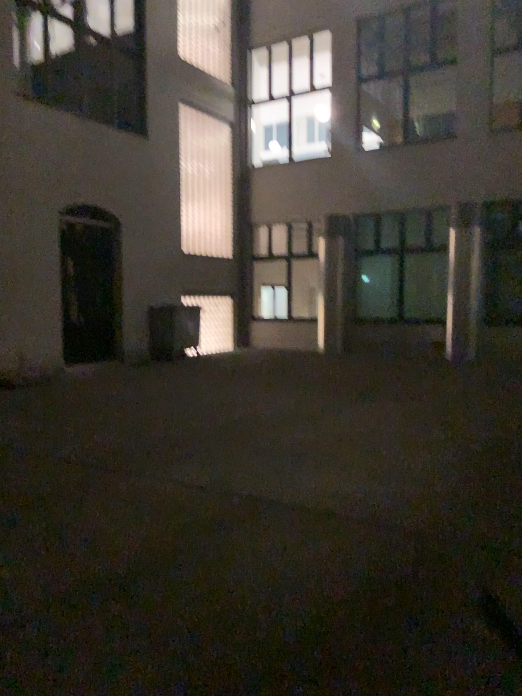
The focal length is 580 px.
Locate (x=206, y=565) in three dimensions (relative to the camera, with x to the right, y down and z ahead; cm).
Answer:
(-27, 116, 298)

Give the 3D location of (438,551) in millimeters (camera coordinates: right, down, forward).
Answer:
(945, 1124, 3076)

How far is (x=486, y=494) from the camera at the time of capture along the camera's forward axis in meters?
3.76

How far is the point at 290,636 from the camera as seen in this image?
2.43m

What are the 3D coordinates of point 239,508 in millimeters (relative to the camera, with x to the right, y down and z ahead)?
(-131, 1070, 3686)

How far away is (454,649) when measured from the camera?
231 centimetres

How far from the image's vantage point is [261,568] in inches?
117

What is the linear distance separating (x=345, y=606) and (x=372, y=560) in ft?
1.49

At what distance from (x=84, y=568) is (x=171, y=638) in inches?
31.2

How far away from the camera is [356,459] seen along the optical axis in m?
4.28

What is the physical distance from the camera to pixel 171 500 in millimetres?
3820

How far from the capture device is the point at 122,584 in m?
2.85

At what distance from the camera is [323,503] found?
3705 millimetres

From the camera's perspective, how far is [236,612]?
101 inches
